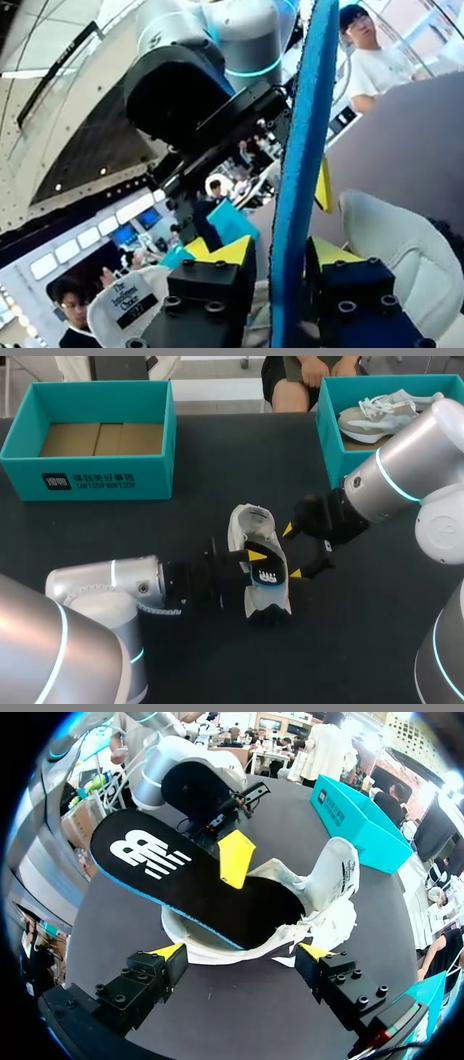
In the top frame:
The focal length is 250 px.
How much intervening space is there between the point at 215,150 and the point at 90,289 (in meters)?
6.71

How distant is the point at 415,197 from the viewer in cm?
23.5

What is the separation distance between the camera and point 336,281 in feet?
0.23

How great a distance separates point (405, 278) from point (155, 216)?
6.90 m

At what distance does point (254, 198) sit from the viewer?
2111 millimetres

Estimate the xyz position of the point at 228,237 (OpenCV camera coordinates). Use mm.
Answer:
(-12, 157, 606)

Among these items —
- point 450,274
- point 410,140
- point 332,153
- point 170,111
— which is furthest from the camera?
point 332,153

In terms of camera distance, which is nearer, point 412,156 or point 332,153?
point 412,156

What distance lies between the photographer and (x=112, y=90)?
5565mm

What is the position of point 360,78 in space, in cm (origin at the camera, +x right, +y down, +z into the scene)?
(64.4, -48.2, 107.8)

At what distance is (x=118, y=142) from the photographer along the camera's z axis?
21.618 feet

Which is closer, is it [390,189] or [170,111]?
[170,111]

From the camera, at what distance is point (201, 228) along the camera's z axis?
195mm

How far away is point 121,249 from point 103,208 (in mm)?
1386

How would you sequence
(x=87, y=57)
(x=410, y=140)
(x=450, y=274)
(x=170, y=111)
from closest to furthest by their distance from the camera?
(x=450, y=274), (x=170, y=111), (x=410, y=140), (x=87, y=57)

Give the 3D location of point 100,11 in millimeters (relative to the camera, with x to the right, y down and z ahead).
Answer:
(-3382, -3621, 4436)

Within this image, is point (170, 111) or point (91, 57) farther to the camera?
point (91, 57)

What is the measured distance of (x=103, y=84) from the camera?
533.1 cm

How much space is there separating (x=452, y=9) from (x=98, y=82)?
6.74m

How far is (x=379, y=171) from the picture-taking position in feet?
1.21

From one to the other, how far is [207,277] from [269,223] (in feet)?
2.14

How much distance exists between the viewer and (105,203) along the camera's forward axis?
21.860 feet

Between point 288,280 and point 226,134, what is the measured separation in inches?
5.40
